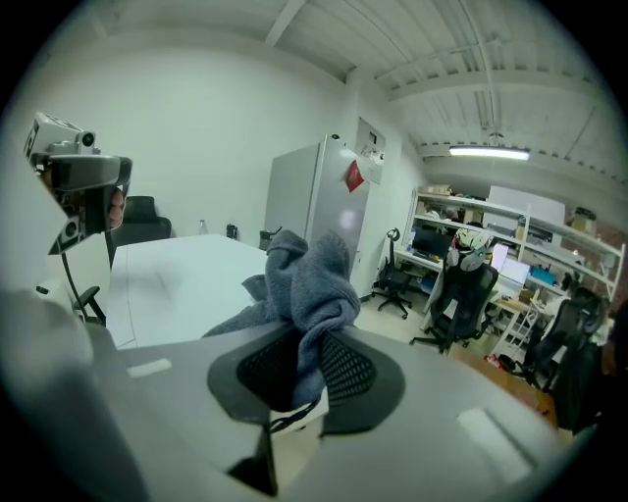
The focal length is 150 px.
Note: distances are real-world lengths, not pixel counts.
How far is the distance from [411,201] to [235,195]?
2903 mm

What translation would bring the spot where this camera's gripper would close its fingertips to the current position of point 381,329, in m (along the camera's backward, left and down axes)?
(-1.385, -0.783, 0.877)

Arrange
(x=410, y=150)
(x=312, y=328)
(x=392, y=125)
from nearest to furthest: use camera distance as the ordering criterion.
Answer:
1. (x=312, y=328)
2. (x=392, y=125)
3. (x=410, y=150)

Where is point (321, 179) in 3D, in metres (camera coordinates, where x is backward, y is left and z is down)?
(-0.673, -0.037, -0.333)

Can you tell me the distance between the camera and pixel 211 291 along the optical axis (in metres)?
0.17

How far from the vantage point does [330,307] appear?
95 millimetres

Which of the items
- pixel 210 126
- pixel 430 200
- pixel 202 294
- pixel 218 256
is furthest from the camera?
pixel 430 200

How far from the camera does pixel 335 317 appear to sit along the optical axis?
94 millimetres

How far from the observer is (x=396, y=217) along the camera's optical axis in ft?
7.42

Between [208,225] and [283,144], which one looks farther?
[283,144]

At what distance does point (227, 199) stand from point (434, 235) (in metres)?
2.80

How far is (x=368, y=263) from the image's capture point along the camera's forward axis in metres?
1.82

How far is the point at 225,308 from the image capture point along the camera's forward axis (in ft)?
0.48

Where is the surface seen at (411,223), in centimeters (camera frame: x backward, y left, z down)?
(-249.7, -186.3, -49.6)

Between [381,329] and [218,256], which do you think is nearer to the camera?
[218,256]

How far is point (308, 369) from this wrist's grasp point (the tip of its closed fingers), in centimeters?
3.8

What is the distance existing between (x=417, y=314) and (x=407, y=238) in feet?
4.56

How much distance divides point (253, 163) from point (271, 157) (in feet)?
0.51

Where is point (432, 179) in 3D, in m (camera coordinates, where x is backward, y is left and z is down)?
(-2.677, -2.719, -1.589)

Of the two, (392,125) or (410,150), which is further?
(410,150)

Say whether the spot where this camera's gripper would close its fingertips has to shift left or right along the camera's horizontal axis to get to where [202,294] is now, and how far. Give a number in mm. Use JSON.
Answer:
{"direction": "left", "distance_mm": 132}

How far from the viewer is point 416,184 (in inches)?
97.10

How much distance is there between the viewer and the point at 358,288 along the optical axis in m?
1.87

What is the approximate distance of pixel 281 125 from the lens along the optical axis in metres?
1.02

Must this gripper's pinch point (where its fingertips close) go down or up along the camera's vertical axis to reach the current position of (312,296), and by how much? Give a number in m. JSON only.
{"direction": "up", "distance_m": 0.021}

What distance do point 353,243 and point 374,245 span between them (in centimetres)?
88.4

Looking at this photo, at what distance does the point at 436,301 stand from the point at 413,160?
252.0 cm
